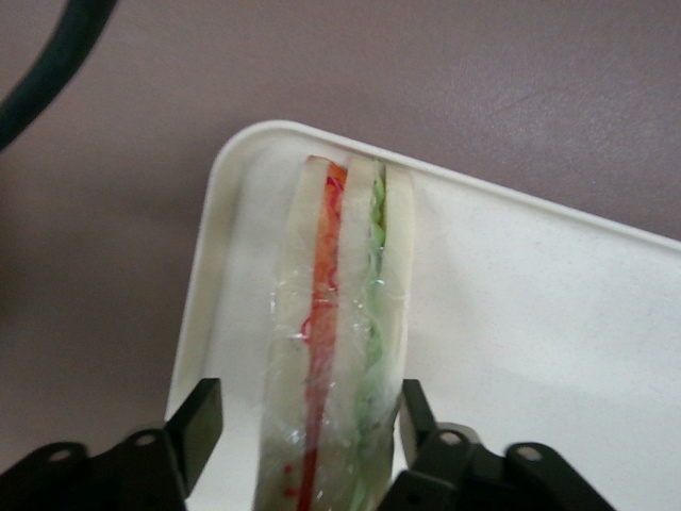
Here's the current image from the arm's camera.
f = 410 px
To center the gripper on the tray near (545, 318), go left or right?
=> right
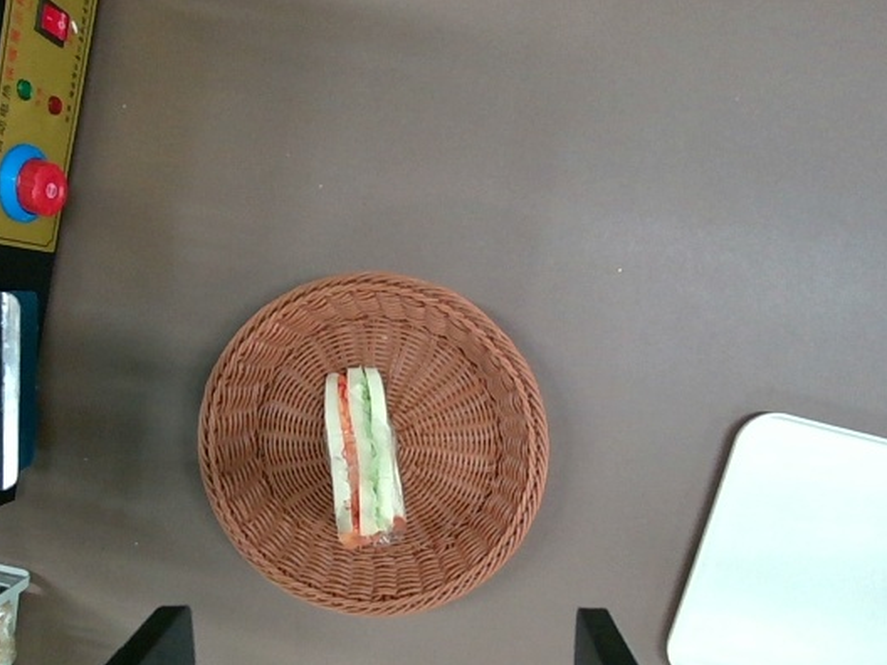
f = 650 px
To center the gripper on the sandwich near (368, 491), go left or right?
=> left
